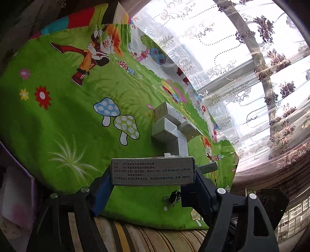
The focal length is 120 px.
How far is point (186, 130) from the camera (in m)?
0.296
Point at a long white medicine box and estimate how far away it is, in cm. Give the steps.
Location: (153, 170)
Edges: (153, 157), (153, 186)
Size in the image = 186 - 157 = 29 px
True size ~ 2.4 cm
Distance = focal length * true size / size in the image = 120 * 2.4 / 29 = 9.9 cm
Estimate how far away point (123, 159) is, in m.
0.099
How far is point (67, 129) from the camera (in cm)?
13.1
